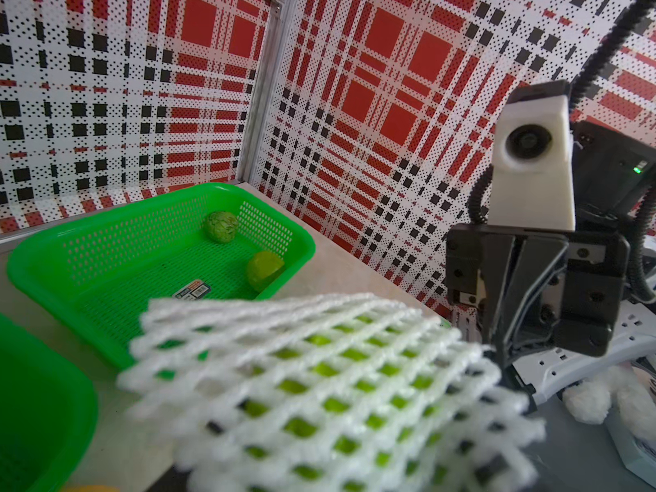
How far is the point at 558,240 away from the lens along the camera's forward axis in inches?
5.65

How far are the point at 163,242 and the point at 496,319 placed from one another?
21.67 inches

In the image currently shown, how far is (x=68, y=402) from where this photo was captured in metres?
0.262

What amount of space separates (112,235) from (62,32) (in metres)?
0.268

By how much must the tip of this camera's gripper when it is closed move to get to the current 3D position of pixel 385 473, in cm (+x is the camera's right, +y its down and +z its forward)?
(0.4, -0.9, -4.3)

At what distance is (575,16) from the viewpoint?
45.9cm

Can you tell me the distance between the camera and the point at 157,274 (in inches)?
19.56

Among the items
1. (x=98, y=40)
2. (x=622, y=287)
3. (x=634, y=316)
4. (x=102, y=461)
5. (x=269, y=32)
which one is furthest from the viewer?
(x=269, y=32)

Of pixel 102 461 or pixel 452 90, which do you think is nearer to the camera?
pixel 102 461

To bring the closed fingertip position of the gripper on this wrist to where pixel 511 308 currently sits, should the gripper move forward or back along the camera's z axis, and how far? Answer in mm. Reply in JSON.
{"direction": "forward", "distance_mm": 37}

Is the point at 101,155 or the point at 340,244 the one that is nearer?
the point at 101,155

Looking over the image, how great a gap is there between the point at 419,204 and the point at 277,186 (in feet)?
1.416

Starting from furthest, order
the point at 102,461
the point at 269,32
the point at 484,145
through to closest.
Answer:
the point at 269,32 > the point at 484,145 > the point at 102,461

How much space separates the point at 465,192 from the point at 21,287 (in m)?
0.746

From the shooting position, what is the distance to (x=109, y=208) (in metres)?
0.601

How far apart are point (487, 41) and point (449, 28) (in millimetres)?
79

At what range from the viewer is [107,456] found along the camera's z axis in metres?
0.312

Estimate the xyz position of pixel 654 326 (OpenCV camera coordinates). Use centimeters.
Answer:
(44.4, 10.2, 34.5)

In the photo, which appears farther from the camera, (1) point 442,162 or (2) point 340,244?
(2) point 340,244

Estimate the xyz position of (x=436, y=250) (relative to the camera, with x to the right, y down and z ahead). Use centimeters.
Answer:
(29.2, 1.0, 72.3)

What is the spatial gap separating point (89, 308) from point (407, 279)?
2.237 ft

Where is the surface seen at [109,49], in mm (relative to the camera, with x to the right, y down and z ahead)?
(-344, -292, 460)

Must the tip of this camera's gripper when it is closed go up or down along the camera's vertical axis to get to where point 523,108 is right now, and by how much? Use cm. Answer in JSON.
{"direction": "up", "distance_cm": 12.0}

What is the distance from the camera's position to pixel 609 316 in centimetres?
15.5

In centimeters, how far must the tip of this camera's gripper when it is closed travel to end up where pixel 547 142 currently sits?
15.9

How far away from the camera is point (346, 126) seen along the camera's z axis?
2.324ft

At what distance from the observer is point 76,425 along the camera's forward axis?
0.249m
